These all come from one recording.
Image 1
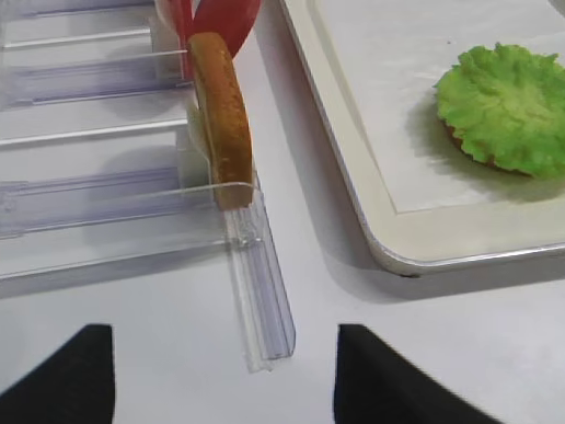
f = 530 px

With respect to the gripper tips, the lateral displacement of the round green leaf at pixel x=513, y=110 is 0.19 m right.
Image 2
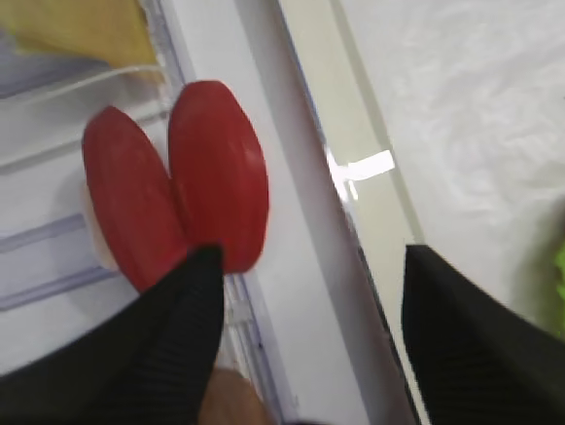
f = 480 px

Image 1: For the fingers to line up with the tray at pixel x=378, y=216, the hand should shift 0.09 m right.
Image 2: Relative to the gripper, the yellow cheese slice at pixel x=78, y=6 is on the left.
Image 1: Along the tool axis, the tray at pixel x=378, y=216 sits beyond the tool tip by 0.20 m.
